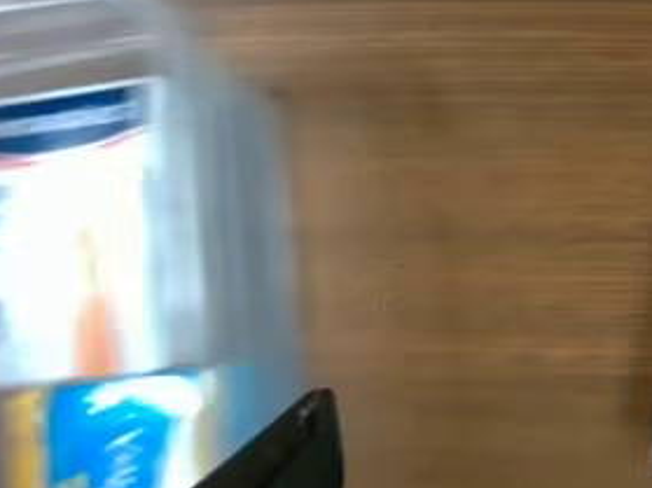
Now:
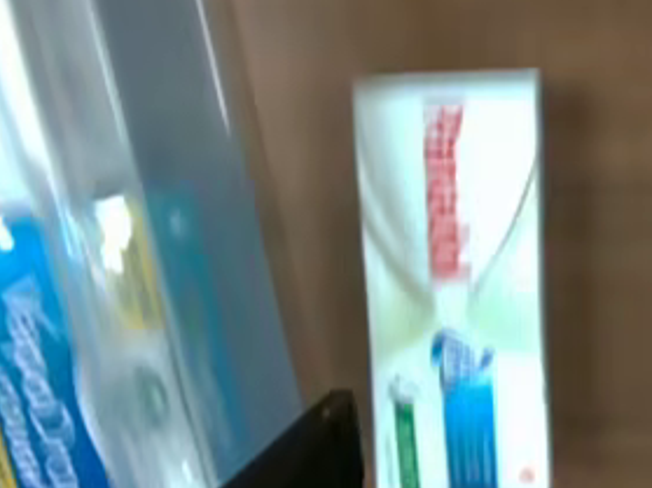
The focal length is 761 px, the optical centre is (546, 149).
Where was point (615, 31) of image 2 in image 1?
[584, 264]
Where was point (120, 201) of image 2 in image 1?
[211, 374]
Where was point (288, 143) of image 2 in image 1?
[336, 336]
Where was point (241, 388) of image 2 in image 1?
out of view
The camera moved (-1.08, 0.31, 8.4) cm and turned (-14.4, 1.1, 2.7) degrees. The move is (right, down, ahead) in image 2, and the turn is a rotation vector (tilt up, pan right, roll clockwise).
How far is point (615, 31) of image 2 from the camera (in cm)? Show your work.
Match in image 1: (584, 264)
Lens distortion: small
With the camera's turn undone = (584, 264) rotated by (14.4, -1.1, -2.7) degrees = (570, 70)
Shift in x = 570 - 615 = -45 px
Pixels from centre = 570 - 546 = 24 px
Depth = (focal length × move right - pixels from centre × move ahead) / shift = (761 × (-1.08) - 24 × 8.4) / (-45) = (-821.88 - 201.6) / (-45) = -1023.48 / (-45) = 22.7 cm
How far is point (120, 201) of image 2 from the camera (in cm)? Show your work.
Match in image 1: (211, 374)
Lens distortion: small
With the camera's turn undone = (211, 374) rotated by (14.4, -1.1, -2.7) degrees = (214, 193)
Shift in x = 214 - 120 = 94 px
Pixels from centre = 214 - 546 = -332 px
Depth = (focal length × move right - pixels from centre × move ahead) / shift = (761 × (-1.08) - (-332) × 8.4) / 94 = (-821.88 - (-2788.8)) / 94 = 1966.92 / 94 = 20.9 cm
